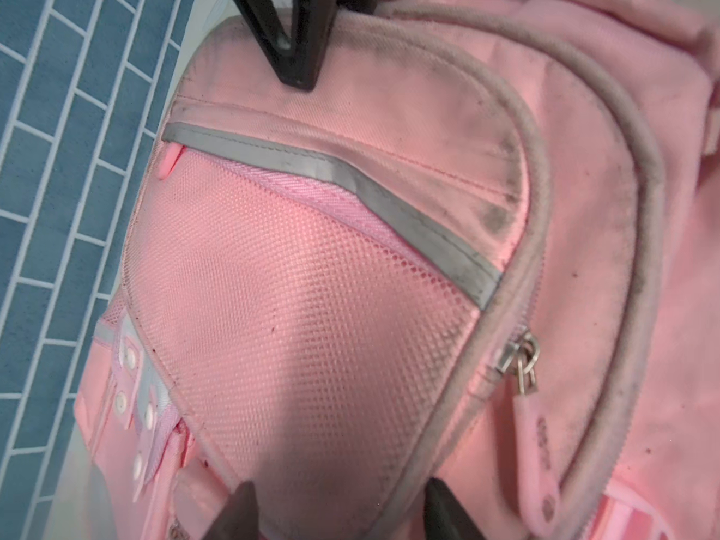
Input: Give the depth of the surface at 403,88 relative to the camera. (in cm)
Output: It's roughly 12.0 centimeters from the lens.
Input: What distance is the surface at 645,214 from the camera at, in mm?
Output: 96 millimeters or so.
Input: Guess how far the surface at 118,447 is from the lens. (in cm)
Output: It's about 23.7 centimeters away.
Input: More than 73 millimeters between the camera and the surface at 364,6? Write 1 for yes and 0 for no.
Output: 1
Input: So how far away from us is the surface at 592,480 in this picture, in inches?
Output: 3.7 inches or so.
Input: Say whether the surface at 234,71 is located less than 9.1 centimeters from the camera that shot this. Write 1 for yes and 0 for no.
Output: 0
